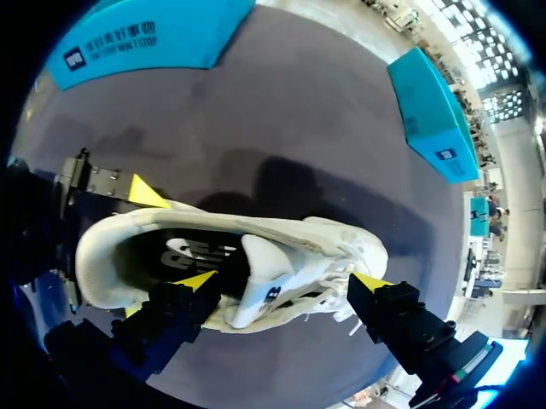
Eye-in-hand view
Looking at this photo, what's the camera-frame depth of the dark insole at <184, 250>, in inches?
4.8in
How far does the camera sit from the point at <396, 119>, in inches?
12.3in
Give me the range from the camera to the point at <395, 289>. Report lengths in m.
0.069m
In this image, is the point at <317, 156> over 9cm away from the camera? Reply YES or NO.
YES
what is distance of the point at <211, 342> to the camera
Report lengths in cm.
15.7cm
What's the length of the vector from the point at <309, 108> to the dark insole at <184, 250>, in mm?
233mm
